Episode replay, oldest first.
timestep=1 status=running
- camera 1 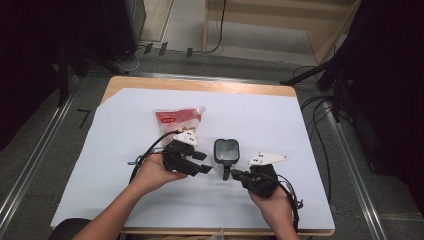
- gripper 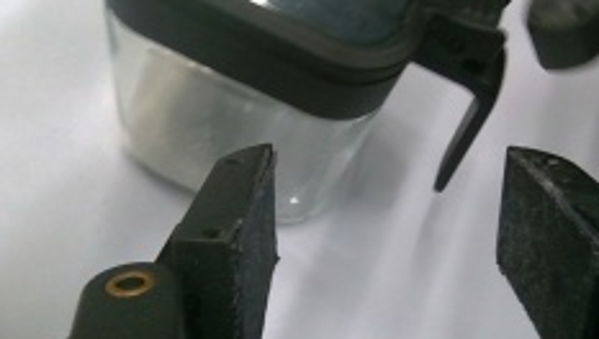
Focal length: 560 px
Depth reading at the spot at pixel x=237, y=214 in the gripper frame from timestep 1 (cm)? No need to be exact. 8 cm
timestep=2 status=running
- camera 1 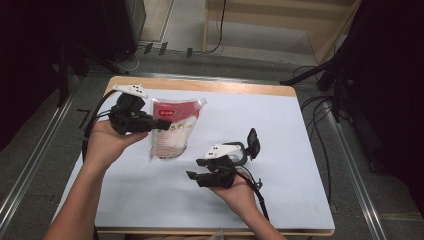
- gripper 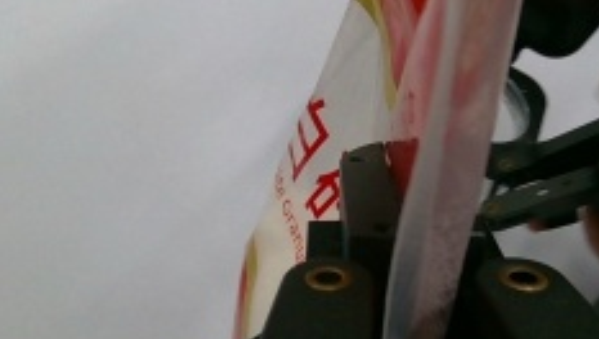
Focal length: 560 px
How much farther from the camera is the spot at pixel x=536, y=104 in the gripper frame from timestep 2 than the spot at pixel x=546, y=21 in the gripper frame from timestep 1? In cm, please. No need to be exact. 17 cm
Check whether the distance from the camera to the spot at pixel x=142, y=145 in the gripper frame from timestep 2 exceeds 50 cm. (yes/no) No
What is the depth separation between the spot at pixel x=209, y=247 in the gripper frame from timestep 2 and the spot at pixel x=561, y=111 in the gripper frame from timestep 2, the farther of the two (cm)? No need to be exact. 12 cm
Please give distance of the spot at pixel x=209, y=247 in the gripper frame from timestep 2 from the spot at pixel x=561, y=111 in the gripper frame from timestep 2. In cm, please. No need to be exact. 29 cm
